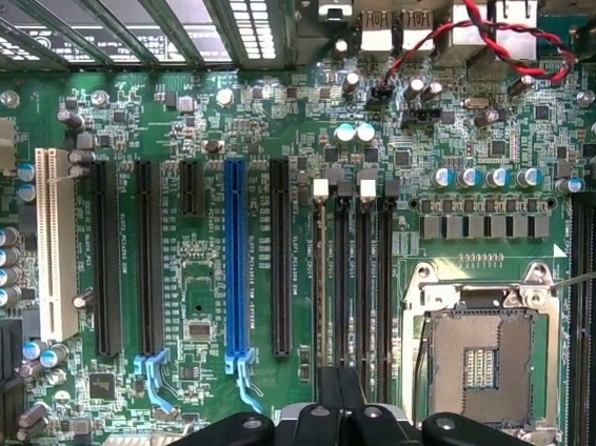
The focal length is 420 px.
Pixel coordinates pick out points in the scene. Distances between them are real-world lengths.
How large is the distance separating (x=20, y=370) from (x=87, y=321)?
34 mm

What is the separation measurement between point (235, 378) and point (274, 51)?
0.15m

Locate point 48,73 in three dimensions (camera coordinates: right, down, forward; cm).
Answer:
(-11.7, -7.0, 19.5)

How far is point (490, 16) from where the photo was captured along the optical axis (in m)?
0.17

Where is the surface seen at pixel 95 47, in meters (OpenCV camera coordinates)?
(-0.084, -0.073, 0.172)

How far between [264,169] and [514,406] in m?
0.17

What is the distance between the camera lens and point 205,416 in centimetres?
20.0

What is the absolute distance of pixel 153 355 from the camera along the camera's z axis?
191 millimetres

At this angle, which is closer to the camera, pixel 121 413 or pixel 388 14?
pixel 388 14

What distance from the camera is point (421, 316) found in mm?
197

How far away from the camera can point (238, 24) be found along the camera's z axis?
14.7 centimetres

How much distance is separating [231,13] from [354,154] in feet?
0.28

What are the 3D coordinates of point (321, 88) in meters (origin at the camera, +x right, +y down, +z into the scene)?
(0.011, -0.063, 0.194)

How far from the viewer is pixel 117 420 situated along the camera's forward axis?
0.20 meters

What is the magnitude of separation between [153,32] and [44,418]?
18.9 cm

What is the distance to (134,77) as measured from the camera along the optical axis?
0.639ft

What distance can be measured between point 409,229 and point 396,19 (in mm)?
95

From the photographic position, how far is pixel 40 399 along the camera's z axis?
0.658ft

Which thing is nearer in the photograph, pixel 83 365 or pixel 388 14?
pixel 388 14

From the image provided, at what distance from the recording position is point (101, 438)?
0.20 meters
